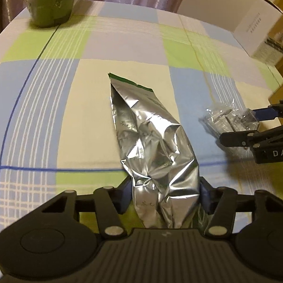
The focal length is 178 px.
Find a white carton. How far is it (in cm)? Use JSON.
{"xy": [267, 34], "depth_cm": 37.9}
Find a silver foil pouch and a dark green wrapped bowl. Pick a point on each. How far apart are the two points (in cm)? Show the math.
Silver foil pouch: at (152, 141), depth ~ 14.2 cm
Dark green wrapped bowl: at (49, 6), depth ~ 19.7 cm
Offset across the image ~ 30.9 cm
Depth offset = 19.7 - 14.2 = 5.5 cm
Total distance = sqrt(offset across the image**2 + depth offset**2) = sqrt(30.9**2 + 5.5**2) = 31.4 cm
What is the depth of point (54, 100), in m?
0.18
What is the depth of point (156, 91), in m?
0.24
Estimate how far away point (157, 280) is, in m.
0.04
